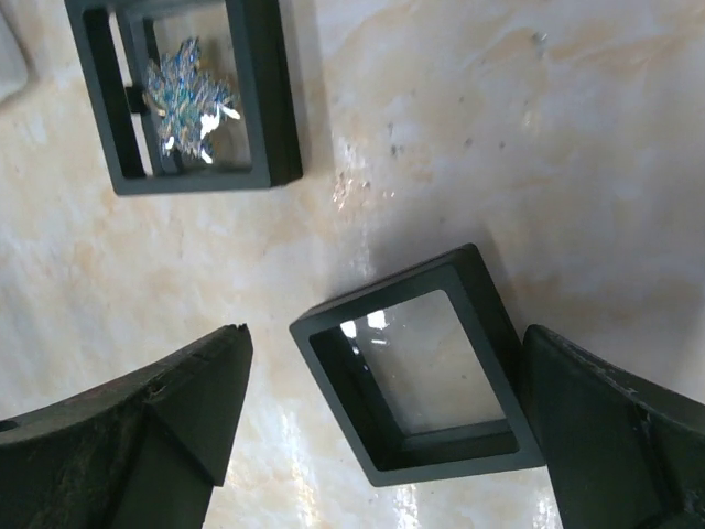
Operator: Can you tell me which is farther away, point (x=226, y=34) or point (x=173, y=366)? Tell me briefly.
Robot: Looks like point (x=226, y=34).
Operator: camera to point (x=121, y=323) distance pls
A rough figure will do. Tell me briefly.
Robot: Looks like 271 mm.
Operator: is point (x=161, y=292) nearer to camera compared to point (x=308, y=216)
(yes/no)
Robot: no
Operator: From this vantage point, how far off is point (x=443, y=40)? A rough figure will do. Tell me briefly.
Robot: Close to 134 mm.
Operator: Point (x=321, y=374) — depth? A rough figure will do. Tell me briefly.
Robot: Around 173 mm.
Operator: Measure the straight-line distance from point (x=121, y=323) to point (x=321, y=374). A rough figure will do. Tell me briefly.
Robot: Straight line: 150 mm.
